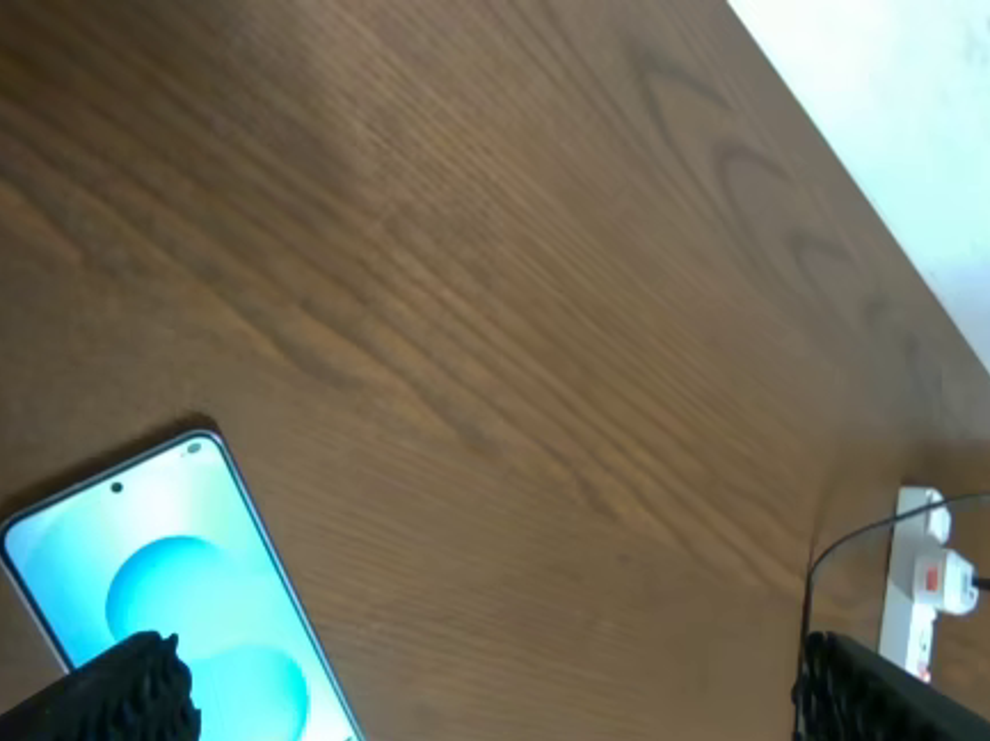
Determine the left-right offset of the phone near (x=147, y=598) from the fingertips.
0.112 m to the left

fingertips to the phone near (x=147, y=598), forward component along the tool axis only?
about 0.111 m

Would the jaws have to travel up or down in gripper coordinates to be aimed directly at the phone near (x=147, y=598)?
down

